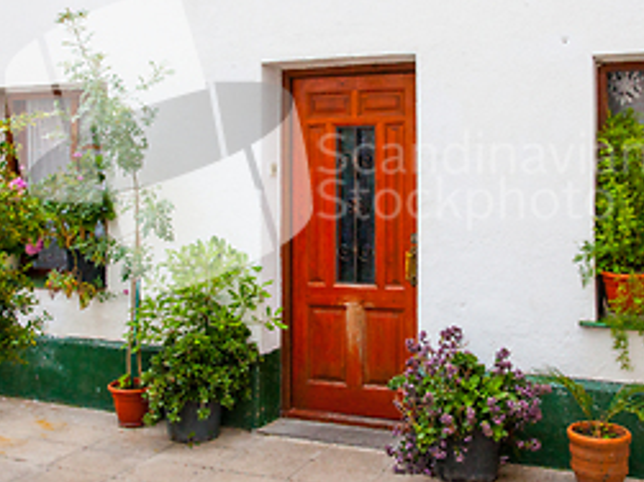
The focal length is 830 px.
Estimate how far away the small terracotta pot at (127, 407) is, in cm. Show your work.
Opposite edges: (117, 380), (131, 428)
Physical span ≈ 32.3 cm
Span in pixels = √((131 − 117)² + (428 − 380)²) = 50 px
Depth = focal length × physical span ÷ span in pixels = 830 × 32.3 ÷ 50 = 536.2 cm
